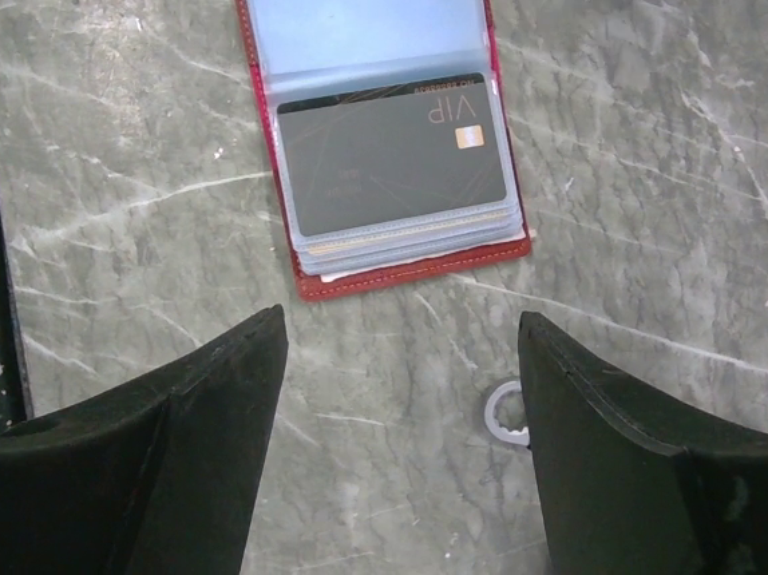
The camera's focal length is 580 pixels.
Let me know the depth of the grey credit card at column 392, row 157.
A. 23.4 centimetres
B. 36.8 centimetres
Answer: A
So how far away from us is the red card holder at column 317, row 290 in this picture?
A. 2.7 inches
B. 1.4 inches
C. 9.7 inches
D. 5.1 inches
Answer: C
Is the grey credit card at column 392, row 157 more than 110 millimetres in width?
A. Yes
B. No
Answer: B
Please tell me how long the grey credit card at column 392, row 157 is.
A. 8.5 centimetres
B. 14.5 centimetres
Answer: A
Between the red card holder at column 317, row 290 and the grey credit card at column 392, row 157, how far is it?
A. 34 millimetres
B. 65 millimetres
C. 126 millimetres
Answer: B
